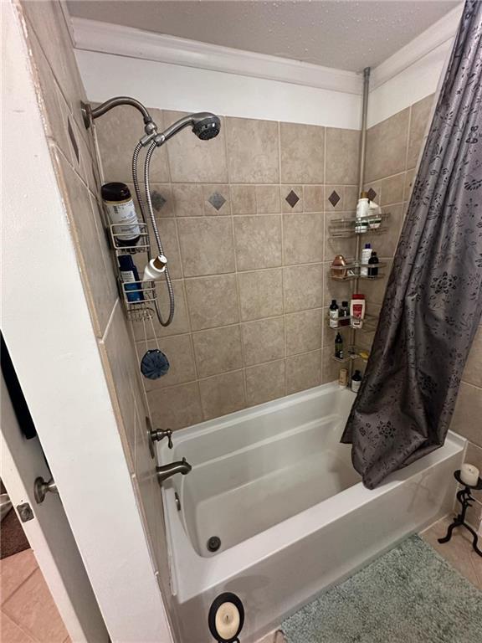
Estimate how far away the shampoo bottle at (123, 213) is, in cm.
77.6
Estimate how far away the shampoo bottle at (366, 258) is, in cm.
140.0
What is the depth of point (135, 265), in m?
0.87
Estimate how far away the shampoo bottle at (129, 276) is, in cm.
85.1
